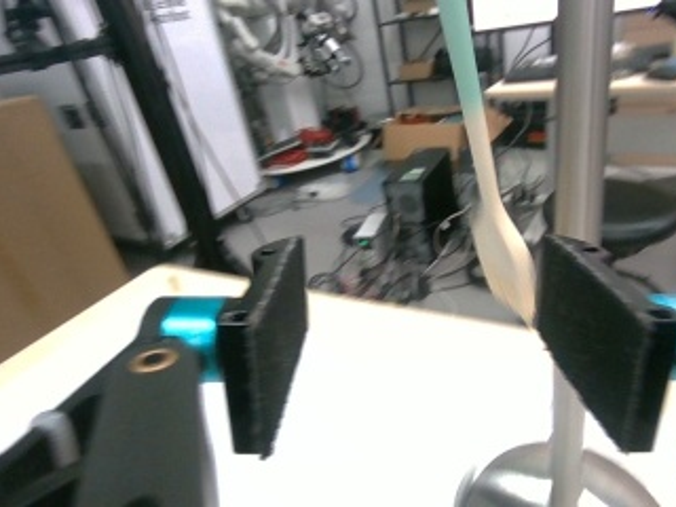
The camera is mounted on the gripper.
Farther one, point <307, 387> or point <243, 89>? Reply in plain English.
Between point <307, 387> and point <243, 89>, the more distant from the lens is point <243, 89>.

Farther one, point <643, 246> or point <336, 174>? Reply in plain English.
Between point <643, 246> and point <336, 174>, the more distant from the lens is point <336, 174>.

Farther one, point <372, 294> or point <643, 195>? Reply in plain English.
Between point <372, 294> and point <643, 195>, the more distant from the lens is point <372, 294>.

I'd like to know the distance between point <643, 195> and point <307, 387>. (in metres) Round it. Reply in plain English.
A straight line from point <643, 195> to point <307, 387> would be 1.0 metres long.

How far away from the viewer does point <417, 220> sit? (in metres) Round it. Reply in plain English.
Measured from the camera, point <417, 220> is 1.8 metres away.

